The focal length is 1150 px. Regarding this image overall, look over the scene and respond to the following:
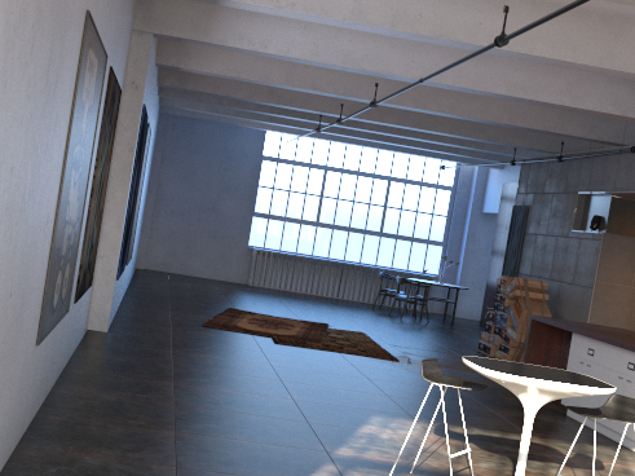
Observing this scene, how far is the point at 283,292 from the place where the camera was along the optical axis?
25.5 m

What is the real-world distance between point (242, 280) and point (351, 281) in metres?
2.51

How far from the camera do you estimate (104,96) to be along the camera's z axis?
9.87 metres

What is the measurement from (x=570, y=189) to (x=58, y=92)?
12882mm

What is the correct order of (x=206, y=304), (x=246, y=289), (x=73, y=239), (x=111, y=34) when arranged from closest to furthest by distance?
(x=73, y=239) → (x=111, y=34) → (x=206, y=304) → (x=246, y=289)

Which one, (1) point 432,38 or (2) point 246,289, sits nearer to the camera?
(1) point 432,38

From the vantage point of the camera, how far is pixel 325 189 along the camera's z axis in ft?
87.6

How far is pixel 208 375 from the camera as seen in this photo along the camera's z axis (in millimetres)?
11042

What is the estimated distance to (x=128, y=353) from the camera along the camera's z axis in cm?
1167

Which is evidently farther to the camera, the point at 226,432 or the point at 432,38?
the point at 432,38

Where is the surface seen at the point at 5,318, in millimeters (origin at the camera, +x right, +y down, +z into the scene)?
(-1485, 385, 5420)

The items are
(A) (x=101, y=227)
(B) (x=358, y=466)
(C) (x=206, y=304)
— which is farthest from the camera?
(C) (x=206, y=304)

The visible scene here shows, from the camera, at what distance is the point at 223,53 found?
1602 cm

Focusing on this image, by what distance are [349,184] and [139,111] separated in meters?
13.9

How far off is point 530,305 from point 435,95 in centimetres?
351

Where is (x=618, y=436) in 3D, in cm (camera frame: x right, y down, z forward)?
(289, 190, 1098)

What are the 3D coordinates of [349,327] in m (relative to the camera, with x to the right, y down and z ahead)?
(0.54, 1.50, 19.07)

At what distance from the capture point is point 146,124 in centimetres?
1572

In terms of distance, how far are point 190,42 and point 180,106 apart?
30.6 ft

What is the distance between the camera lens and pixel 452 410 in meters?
11.3

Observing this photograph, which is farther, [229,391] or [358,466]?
[229,391]

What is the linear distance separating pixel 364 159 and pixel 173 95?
23.8 feet

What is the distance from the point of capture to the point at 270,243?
26572mm
